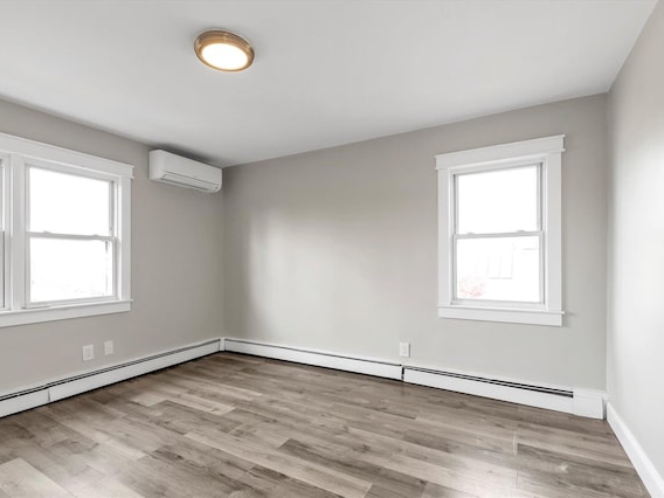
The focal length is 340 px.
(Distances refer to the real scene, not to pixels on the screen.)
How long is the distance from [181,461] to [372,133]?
3145 mm

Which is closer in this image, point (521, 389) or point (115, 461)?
point (115, 461)

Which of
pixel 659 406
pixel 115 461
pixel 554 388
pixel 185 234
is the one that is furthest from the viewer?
pixel 185 234

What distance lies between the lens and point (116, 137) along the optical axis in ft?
11.5

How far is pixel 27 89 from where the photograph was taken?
2548 mm

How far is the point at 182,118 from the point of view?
3104 mm

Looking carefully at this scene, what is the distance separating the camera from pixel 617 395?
7.67 ft

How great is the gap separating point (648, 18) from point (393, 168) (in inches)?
80.7

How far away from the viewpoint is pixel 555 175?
2.76 metres

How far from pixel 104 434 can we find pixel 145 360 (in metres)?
1.37

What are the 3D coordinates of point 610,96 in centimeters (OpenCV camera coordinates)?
(210, -115, 253)

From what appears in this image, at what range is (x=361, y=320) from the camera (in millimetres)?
3656

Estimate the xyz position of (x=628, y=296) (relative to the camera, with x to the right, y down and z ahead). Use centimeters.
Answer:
(189, 30, 215)

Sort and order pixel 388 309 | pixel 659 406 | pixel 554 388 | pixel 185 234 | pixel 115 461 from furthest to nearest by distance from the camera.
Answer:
pixel 185 234 > pixel 388 309 > pixel 554 388 > pixel 115 461 > pixel 659 406

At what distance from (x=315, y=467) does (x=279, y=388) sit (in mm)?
1298

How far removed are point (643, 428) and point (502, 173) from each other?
2083 mm

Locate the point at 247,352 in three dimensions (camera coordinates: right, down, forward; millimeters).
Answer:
(-1107, 1353, 4450)

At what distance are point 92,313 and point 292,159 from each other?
266 centimetres

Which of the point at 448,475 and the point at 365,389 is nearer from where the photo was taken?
the point at 448,475

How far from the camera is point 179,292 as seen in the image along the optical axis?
4.14 meters

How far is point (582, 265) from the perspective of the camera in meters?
2.68

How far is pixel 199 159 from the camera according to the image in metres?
4.35

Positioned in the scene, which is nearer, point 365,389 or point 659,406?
point 659,406
